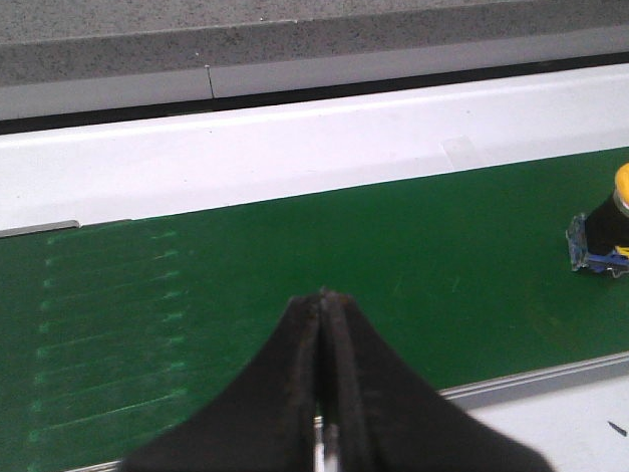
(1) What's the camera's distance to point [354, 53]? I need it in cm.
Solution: 47.0 centimetres.
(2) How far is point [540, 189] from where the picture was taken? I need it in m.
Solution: 0.365 metres.
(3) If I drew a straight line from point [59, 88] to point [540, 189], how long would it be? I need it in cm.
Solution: 40.9 centimetres.
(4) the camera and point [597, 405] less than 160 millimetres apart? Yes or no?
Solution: No.
